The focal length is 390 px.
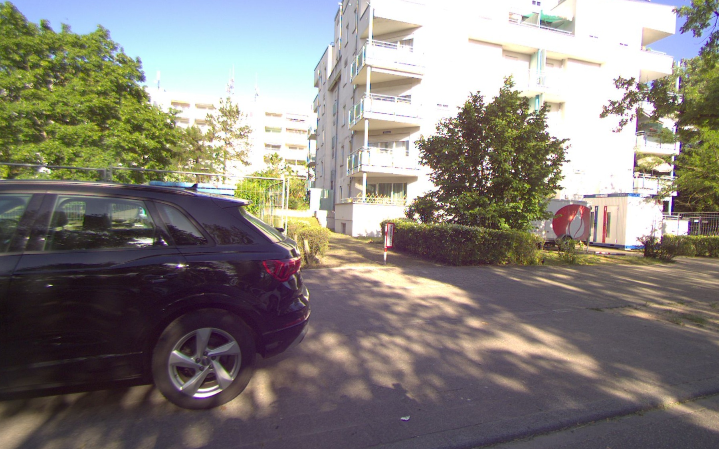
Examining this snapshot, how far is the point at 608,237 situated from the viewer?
21428 millimetres

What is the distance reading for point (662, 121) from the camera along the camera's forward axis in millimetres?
10062

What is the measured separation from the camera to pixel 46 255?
2.58 metres

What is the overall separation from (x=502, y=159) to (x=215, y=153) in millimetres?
38304

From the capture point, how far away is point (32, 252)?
253cm

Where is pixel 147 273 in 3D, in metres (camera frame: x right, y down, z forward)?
(-1.39, 0.31, 2.61)

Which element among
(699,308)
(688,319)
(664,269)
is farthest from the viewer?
(664,269)

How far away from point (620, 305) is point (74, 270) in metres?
7.58

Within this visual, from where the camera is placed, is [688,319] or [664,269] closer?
[688,319]

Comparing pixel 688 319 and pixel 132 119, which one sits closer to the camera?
pixel 688 319

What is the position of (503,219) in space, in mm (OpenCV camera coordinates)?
(4679, -163, 12659)

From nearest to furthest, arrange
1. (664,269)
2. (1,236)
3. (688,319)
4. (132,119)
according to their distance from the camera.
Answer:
(1,236), (688,319), (664,269), (132,119)

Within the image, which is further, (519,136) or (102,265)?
(519,136)

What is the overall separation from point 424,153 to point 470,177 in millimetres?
1638

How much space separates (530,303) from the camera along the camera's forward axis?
6480 mm

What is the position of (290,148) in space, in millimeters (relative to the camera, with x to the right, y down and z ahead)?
(-12997, -13806, 74586)

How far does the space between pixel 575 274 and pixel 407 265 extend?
4.10 meters

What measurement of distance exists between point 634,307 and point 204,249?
694cm

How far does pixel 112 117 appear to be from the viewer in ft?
69.5

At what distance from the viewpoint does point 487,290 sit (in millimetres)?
7172

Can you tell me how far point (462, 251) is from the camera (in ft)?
34.7

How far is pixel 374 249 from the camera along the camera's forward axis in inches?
512

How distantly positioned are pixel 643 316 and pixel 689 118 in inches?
335
